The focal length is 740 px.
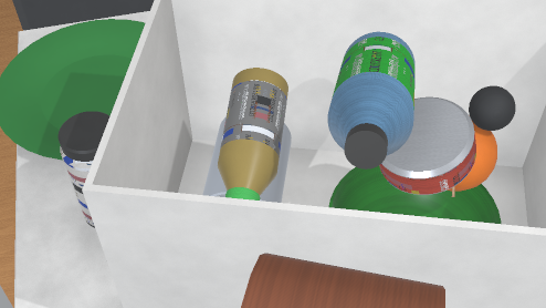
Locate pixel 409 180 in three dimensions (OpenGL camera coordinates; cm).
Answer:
(11.5, -2.2, -62.4)

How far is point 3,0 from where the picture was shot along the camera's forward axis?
96.15 inches

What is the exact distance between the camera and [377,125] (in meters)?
0.53

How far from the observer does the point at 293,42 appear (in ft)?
2.39

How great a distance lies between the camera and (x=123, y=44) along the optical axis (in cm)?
95.9

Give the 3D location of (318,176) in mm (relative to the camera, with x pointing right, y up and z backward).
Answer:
(50, -25, -812)

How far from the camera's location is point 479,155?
2.191 feet

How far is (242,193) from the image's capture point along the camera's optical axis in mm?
618

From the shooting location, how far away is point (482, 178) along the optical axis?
68.3 cm

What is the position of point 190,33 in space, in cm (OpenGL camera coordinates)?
(-8.2, 11.9, -73.7)

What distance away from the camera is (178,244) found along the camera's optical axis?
0.56 m

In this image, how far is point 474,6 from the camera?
670mm
